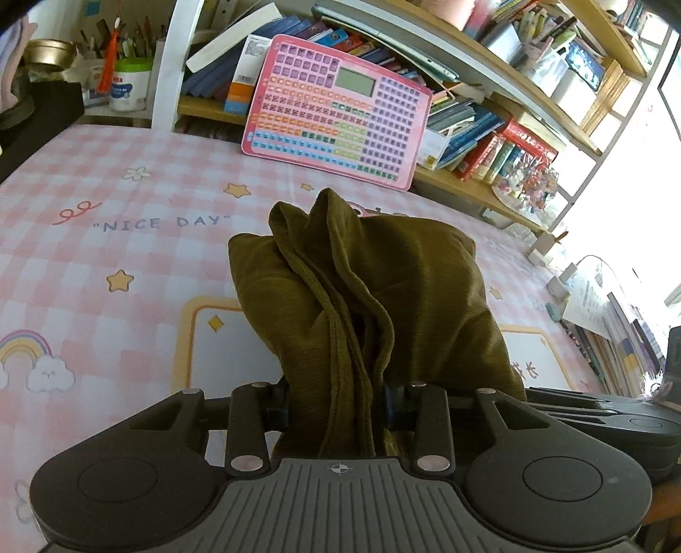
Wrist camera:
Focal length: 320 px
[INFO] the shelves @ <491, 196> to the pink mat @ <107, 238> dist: 78.3 cm.
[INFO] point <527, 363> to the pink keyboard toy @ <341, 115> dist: 47.3 cm.
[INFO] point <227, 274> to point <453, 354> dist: 21.1 cm.
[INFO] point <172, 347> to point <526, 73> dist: 68.0 cm.
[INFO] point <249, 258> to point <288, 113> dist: 38.2 cm.
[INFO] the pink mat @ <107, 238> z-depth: 24.5 cm.
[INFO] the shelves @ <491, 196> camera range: 70.6 cm.
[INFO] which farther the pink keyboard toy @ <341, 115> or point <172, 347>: The pink keyboard toy @ <341, 115>.
